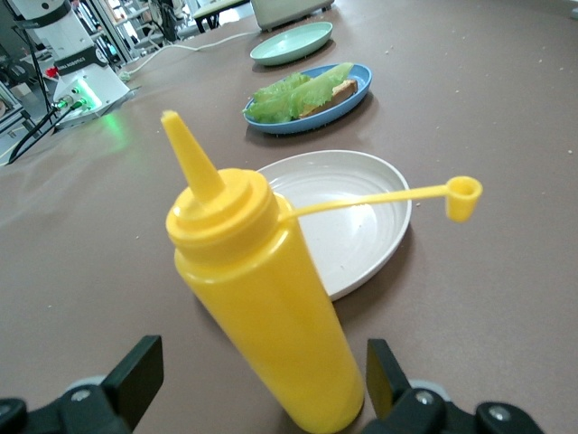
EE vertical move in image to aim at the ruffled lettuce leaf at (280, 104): Up
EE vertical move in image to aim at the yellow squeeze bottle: Up
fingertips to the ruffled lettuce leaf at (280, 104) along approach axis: 0.349 metres
